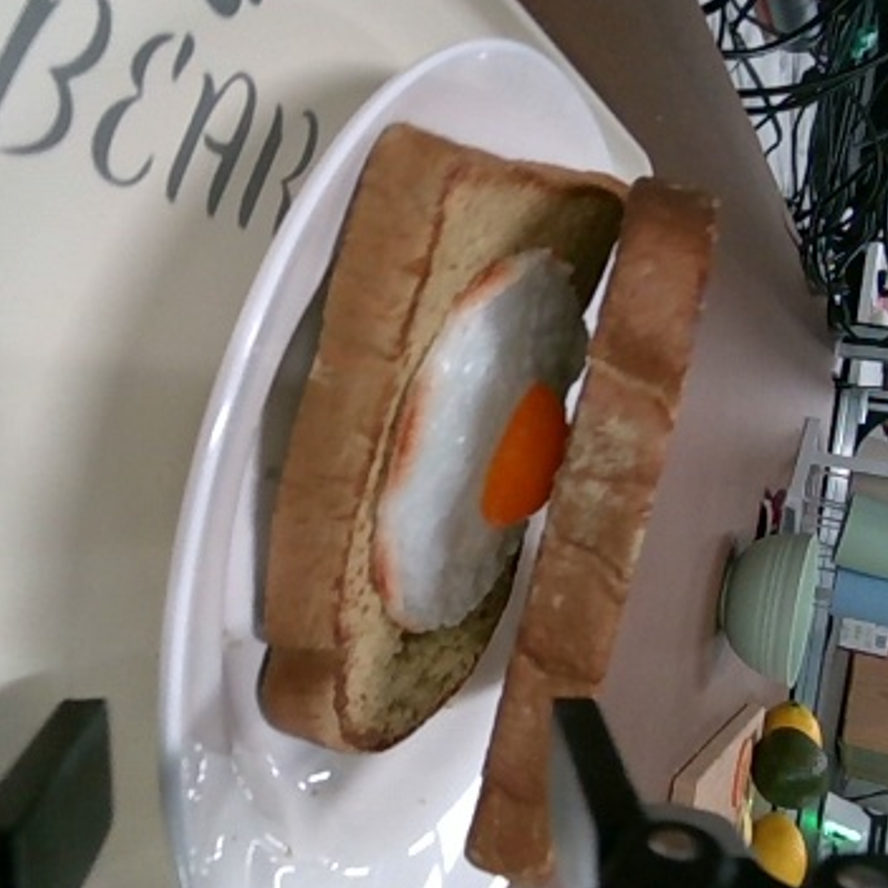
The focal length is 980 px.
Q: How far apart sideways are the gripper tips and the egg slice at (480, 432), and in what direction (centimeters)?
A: Probably 2.9 cm to the right.
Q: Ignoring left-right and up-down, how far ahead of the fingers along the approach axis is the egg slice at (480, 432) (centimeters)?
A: 4.3 cm or so.
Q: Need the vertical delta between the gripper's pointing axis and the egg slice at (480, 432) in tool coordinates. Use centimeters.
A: A correction of 4.5 cm up.
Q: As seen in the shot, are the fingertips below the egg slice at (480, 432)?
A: Yes.
